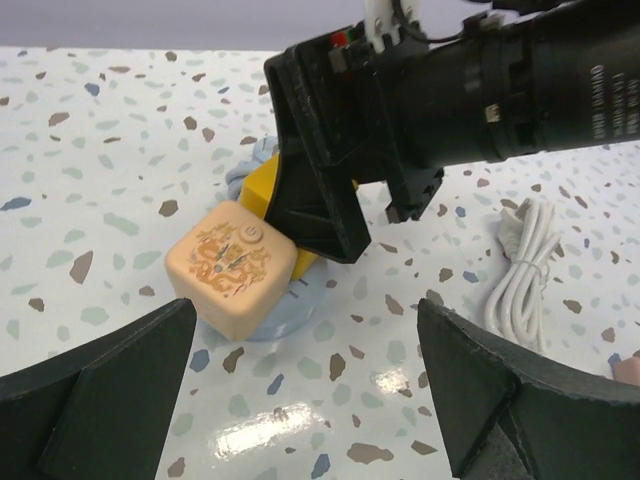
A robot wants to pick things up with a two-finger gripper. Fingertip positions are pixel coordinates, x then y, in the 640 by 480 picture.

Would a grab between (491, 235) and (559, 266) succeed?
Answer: Yes

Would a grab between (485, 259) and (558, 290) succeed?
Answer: Yes

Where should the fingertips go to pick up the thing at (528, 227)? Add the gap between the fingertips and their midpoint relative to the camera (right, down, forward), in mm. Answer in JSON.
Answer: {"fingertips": [[490, 263], [551, 286]], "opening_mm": 62, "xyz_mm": [181, 30, 361]}

